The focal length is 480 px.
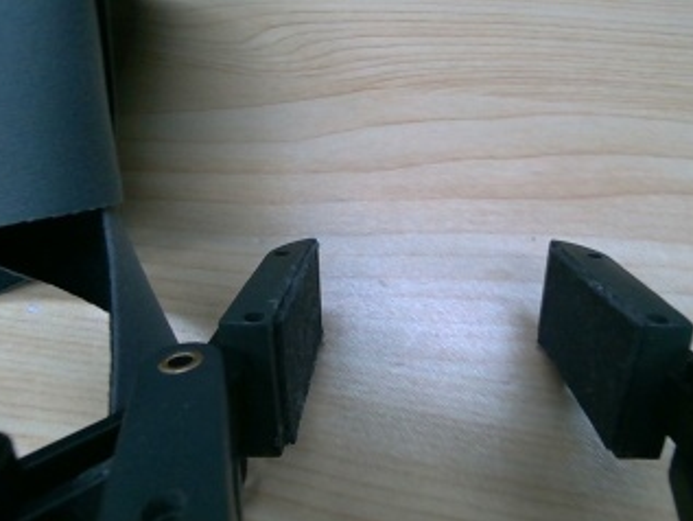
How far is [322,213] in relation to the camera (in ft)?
0.424

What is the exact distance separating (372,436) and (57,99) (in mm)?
82

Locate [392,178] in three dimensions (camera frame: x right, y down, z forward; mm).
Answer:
(13, -23, 133)

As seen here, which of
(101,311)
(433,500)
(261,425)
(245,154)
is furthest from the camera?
(245,154)

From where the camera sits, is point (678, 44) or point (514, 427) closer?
point (514, 427)

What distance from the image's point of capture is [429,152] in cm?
13.7

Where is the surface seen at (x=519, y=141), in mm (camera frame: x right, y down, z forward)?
(51, -35, 136)

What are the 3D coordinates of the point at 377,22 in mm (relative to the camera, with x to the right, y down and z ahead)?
(11, -84, 167)

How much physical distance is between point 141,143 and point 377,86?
7.4cm

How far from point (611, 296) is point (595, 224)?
0.060 meters

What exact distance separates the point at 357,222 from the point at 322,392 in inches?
1.79

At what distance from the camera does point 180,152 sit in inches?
5.68

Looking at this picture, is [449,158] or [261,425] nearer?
[261,425]

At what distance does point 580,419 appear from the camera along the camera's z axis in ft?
0.320

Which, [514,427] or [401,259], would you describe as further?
[401,259]

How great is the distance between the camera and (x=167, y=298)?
0.120 metres

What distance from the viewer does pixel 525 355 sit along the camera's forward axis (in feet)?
0.346

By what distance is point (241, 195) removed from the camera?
0.134m

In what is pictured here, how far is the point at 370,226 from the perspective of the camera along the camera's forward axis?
12.6cm

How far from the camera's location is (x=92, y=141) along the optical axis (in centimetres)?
7.7

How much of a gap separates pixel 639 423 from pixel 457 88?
0.115 m

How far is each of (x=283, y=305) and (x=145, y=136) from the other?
10.1cm

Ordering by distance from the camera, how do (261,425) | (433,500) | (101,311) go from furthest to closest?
(101,311)
(433,500)
(261,425)
